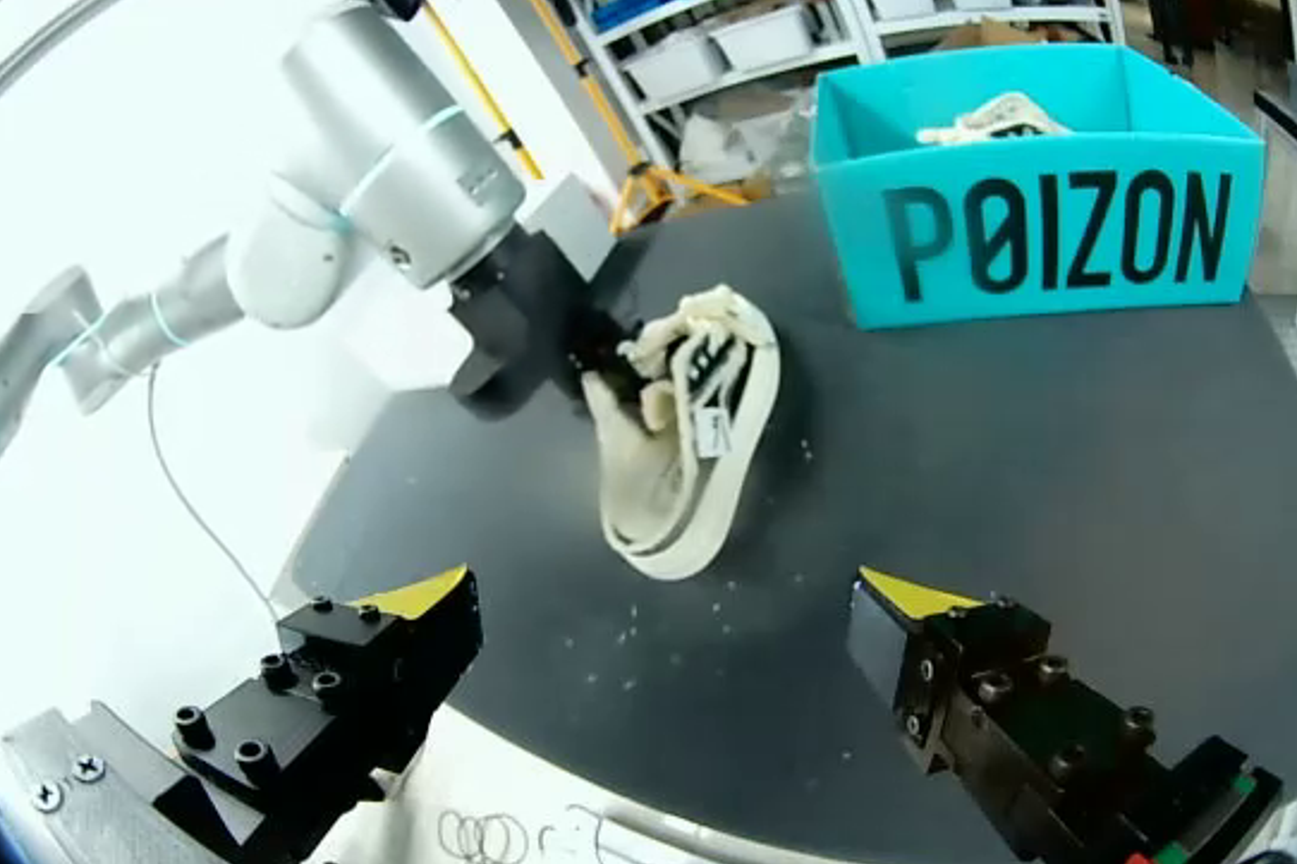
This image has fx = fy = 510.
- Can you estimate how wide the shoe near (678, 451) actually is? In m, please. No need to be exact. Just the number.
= 0.12
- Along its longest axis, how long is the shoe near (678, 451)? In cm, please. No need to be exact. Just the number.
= 19
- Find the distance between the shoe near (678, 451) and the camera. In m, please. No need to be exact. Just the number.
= 0.36
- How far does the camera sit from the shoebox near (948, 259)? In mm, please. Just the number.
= 329
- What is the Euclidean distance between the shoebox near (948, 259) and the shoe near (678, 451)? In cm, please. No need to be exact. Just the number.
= 25
